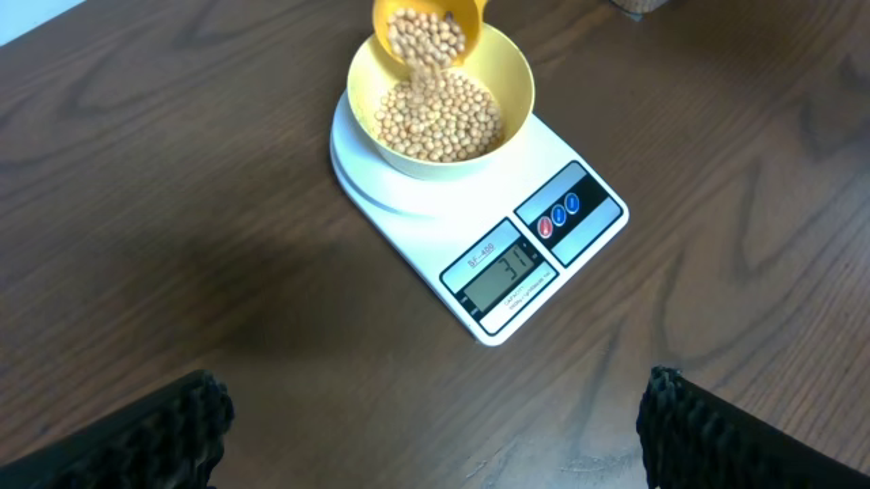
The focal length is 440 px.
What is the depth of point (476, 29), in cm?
26.1
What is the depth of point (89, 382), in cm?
28.6
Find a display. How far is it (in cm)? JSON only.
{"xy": [509, 269], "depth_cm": 30.5}
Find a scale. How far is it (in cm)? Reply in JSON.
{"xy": [496, 232], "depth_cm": 31.0}
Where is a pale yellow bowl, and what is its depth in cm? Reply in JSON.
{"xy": [496, 65], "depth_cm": 30.8}
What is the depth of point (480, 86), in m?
0.32
